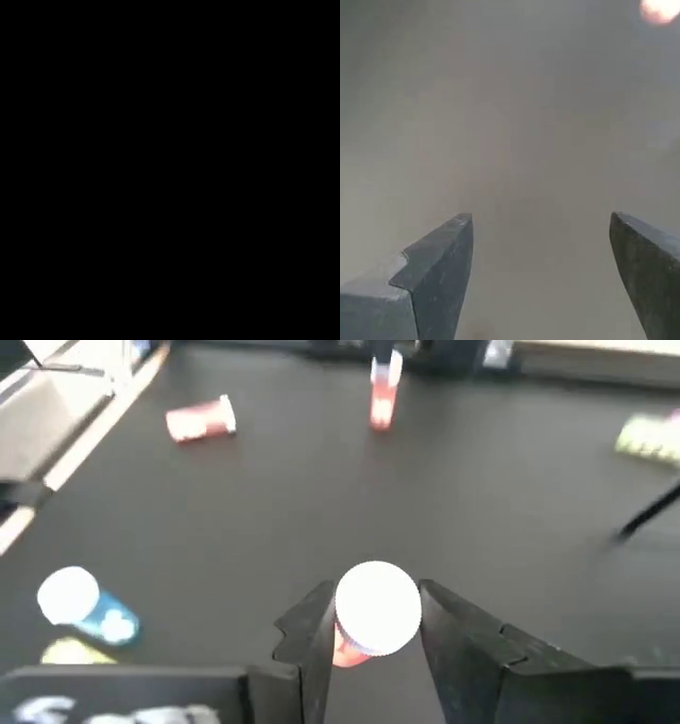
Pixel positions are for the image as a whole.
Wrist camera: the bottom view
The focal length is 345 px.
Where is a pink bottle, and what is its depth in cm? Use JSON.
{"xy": [375, 612], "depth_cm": 9.9}
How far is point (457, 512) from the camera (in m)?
0.305
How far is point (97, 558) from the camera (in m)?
0.274
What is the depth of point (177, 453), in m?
0.342
